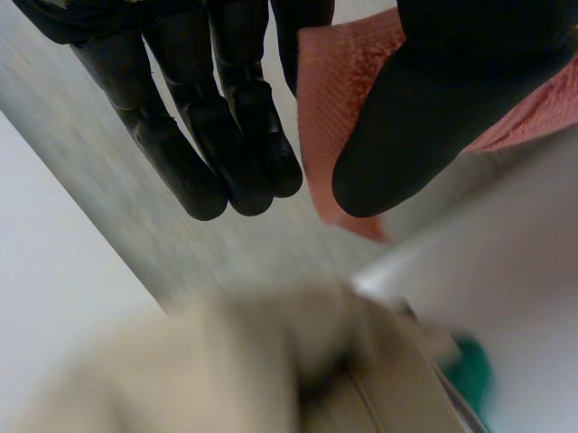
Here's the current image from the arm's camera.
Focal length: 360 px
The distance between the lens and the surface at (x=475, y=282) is 40.0 cm.
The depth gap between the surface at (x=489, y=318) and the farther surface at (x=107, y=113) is 17.0 cm.
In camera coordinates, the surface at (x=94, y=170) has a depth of 52.2 cm.
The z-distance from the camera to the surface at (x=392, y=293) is 48.8 cm.
